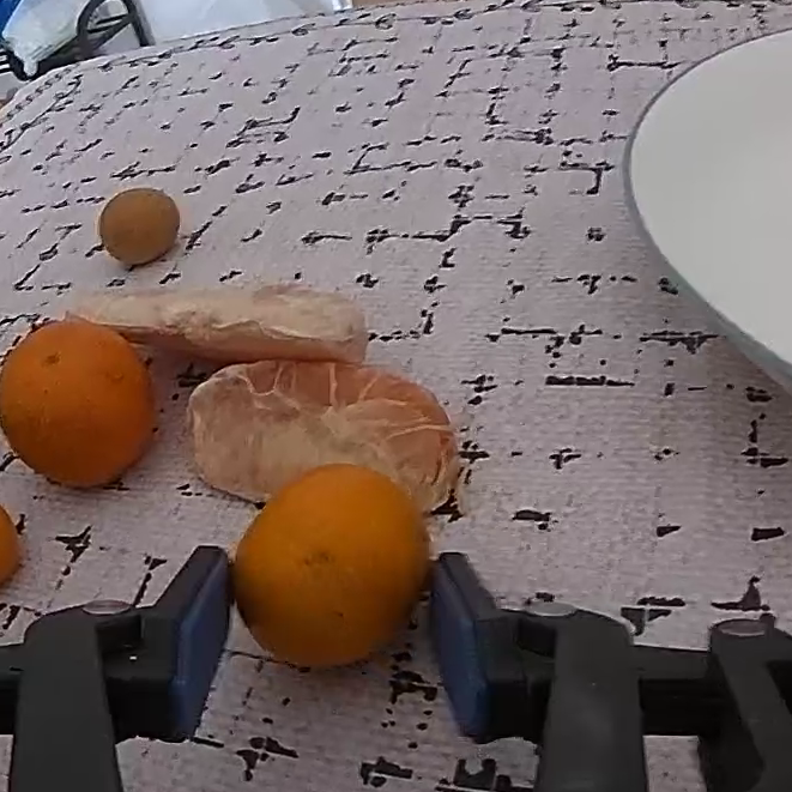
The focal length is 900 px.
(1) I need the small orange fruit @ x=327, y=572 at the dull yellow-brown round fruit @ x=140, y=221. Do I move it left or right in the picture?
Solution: Left
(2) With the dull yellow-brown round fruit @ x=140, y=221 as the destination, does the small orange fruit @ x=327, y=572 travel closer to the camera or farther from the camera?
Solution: Farther
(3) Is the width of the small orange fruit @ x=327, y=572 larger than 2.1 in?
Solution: Nope
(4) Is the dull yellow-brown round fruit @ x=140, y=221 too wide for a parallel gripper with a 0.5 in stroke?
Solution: Yep
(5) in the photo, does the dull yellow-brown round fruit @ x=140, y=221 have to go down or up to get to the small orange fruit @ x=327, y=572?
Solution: Down
